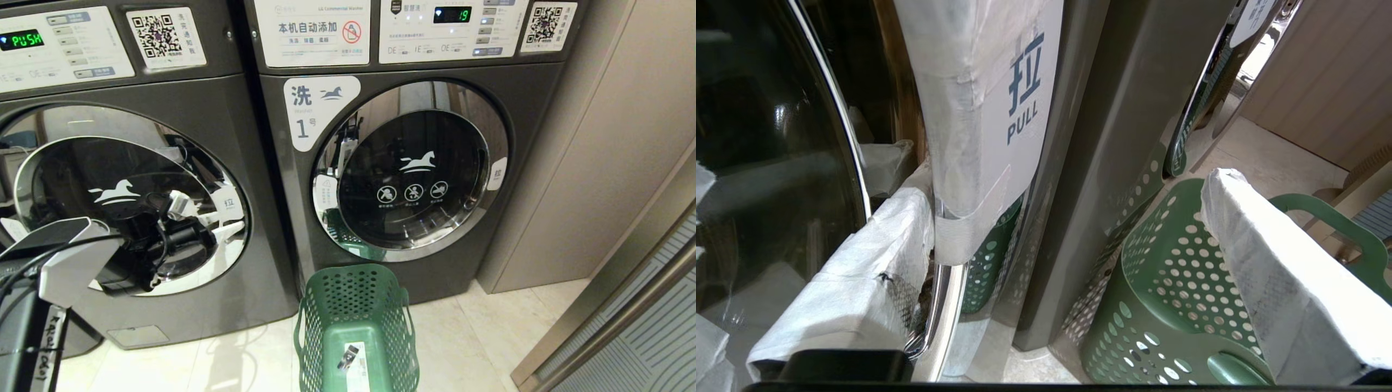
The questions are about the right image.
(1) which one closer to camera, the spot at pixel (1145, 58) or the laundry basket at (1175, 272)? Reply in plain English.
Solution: Between the spot at pixel (1145, 58) and the laundry basket at (1175, 272), the one more in the foreground is the spot at pixel (1145, 58).
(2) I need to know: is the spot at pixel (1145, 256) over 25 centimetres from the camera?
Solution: Yep
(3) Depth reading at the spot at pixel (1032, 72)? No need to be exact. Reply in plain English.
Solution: The photo places the spot at pixel (1032, 72) at a depth of 14 centimetres.
